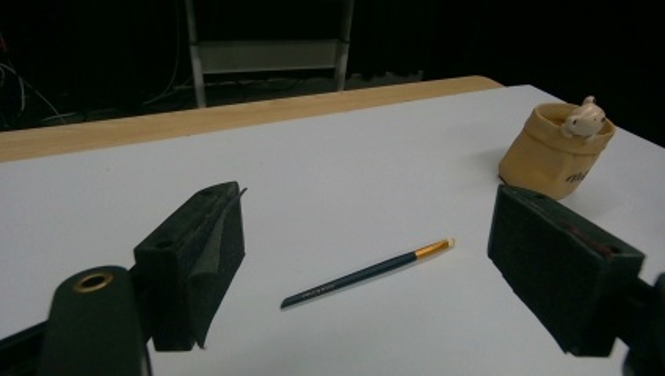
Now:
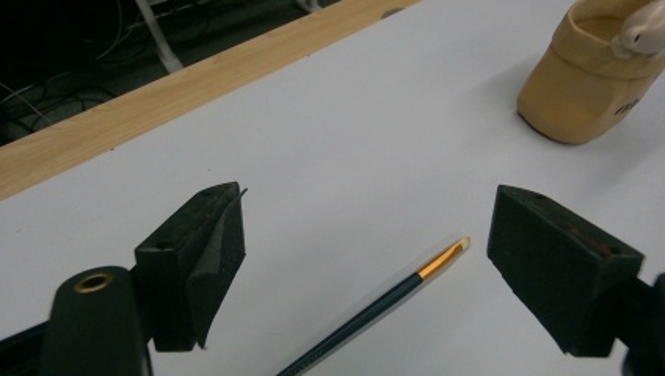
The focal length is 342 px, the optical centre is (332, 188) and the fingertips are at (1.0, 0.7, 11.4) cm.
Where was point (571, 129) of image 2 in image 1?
[536, 187]
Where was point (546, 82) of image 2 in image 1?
[519, 151]
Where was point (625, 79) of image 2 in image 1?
[571, 153]
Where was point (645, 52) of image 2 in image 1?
[582, 134]
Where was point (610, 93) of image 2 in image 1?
[561, 162]
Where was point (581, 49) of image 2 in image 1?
[542, 129]
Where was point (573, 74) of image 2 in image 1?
[536, 146]
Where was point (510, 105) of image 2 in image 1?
[494, 170]
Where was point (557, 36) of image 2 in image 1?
[528, 122]
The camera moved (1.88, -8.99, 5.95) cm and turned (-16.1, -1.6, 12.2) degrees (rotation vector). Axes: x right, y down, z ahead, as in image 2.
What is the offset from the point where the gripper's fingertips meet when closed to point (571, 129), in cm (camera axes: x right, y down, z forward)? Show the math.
Match in image 1: (536, 187)
Lens distortion: small
Corrected for the turn = (536, 187) rotated by (16.1, 1.6, -12.2) degrees = (546, 39)
Parallax in y = 39 − 129 = -90 px
Pixels from centre = 39 − 188 = -149 px
Depth = (focal length × move down − pixels from centre × move ahead) / parallax = (342 × (-8.99) − (-149) × 5.95) / (-90) = (-3074.58 − (-886.55)) / (-90) = -2188.03 / (-90) = 24.3 cm
Right of the camera ≈ 17.2 cm
Down from the camera ≈ -4.3 cm
Offset = (right, down, depth) − fingertips = (17.2, -4.3, 24.3) − (1.0, 0.7, 11.4) = (16.2, -5.0, 12.9) cm
If I closed now, would that point be between the fingertips? no
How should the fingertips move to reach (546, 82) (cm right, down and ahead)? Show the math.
Match in image 1: (519, 151)
Lens distortion: small
Corrected for the turn = (519, 151) rotated by (16.1, 1.6, -12.2) degrees = (525, 1)
Parallax in y = 1 − 82 = -81 px
Pixels from centre = 1 − 188 = -187 px
Depth = (focal length × move down − pixels from centre × move ahead) / parallax = (342 × (-8.99) − (-187) × 5.95) / (-81) = (-3074.58 − (-1112.65)) / (-81) = -1961.93 / (-81) = 24.2 cm
Right of the camera ≈ 15.3 cm
Down from the camera ≈ -7.6 cm
Offset = (right, down, depth) − fingertips = (15.3, -7.6, 24.2) − (1.0, 0.7, 11.4) = (14.3, -8.3, 12.8) cm
If I closed now, would that point be between the fingertips? no
